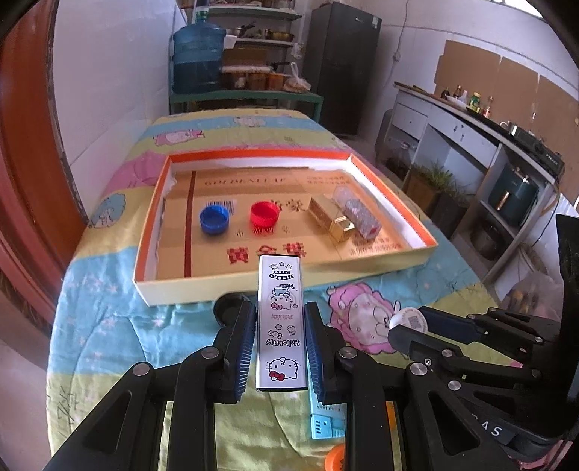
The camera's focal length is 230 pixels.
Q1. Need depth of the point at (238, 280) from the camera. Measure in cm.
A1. 16.0cm

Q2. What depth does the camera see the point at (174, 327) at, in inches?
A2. 5.8in

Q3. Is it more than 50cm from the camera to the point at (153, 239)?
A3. No

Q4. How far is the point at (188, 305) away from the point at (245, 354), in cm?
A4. 10.4cm

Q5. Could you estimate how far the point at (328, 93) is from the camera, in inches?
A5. 75.3in

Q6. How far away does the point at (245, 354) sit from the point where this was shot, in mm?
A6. 82mm

